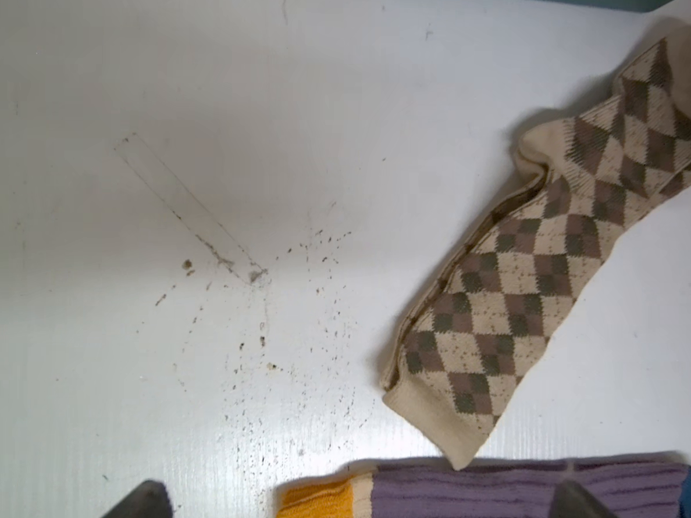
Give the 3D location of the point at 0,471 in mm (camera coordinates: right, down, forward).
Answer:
(-149, 87, 171)

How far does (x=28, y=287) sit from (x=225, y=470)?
0.12 metres

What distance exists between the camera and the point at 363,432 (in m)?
0.21

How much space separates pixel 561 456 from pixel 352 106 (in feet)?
0.81

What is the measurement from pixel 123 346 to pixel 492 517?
0.23 metres

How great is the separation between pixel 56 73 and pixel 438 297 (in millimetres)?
209

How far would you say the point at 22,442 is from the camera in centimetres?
17.3

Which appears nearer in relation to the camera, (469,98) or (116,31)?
(116,31)

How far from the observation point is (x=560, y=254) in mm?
237

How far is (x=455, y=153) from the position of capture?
23.0cm

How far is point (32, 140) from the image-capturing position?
0.18m

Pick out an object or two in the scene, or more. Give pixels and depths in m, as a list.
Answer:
- beige argyle sock [559, 260]: 0.237 m

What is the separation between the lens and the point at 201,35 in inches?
7.68

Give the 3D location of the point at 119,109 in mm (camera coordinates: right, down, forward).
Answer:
(-102, -63, 185)

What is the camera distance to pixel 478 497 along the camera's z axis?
0.22 m

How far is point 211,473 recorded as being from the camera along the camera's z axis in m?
0.19

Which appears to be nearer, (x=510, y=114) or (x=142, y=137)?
(x=142, y=137)
